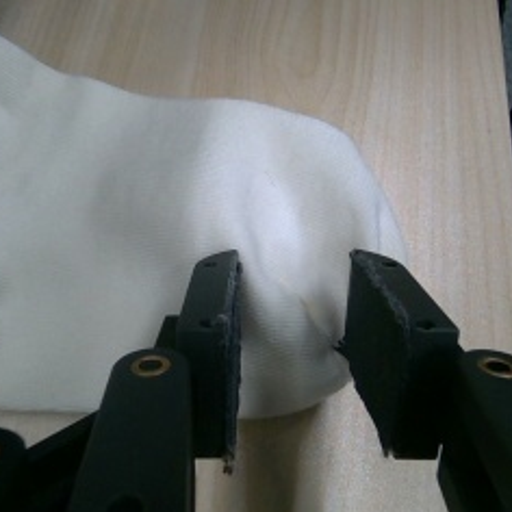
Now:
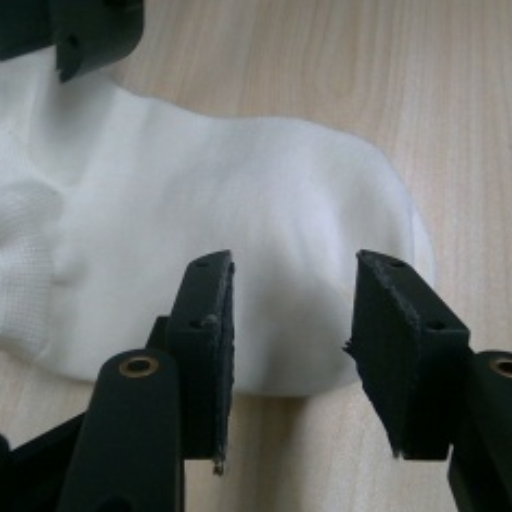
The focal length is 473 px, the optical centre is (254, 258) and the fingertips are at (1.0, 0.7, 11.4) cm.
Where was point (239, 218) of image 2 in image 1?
[186, 218]
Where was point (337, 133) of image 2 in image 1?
[300, 118]
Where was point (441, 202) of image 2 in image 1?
[415, 192]
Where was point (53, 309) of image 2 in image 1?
out of view
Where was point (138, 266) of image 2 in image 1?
[70, 277]
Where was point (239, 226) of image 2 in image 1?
[186, 228]
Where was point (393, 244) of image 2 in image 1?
[361, 239]
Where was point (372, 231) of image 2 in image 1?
[334, 229]
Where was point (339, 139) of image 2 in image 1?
[302, 125]
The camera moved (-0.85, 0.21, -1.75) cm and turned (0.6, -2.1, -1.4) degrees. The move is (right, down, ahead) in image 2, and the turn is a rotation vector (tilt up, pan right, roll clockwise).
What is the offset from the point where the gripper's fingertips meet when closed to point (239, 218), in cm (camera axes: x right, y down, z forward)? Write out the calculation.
In image 1: (186, 218)
Lens distortion: small
Without the rotation = (186, 218) rotated by (-0.6, 2.1, 1.4) degrees = (205, 222)
Parallax in x = 205 − 239 = -34 px
Pixels from centre = 205 − 254 = -49 px
Depth = (focal length × move right − pixels from centre × move ahead) / parallax = (473 × (-0.85) − (-49) × (-1.75)) / (-34) = (-402.05 − 85.75) / (-34) = -487.8 / (-34) = 14.3 cm
Right of the camera = (x − centre x) × depth / focal length = (239 − 254) × 14.3 / 473 = -0.5 cm
Down from the camera = (y − centre y) × depth / focal length = (218 − 258) × 14.3 / 473 = -1.2 cm
Offset = (right, down, depth) − fingertips = (-0.5, -1.2, 14.3) − (1.0, 0.7, 11.4) = (-1.5, -1.9, 2.9) cm
Would closing now pinch that exact spot? no
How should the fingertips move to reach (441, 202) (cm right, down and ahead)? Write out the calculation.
In image 1: (415, 192)
Lens distortion: small
Without the rotation = (415, 192) rotated by (-0.6, 2.1, 1.4) degrees = (436, 200)
Parallax in x = 436 − 441 = -5 px, too small to triangulate
Estimated depth ≈ 15.5 cm
Right of the camera = (x − centre x) × depth / focal length = (441 − 254) × 15.5 / 473 = 6.1 cm
Down from the camera = (y − centre y) × depth / focal length = (202 − 258) × 15.5 / 473 = -1.8 cm
Offset = (right, down, depth) − fingertips = (6.1, -1.8, 15.5) − (1.0, 0.7, 11.4) = (5.1, -2.5, 4.1) cm
Would closing now pinch that exact spot? no
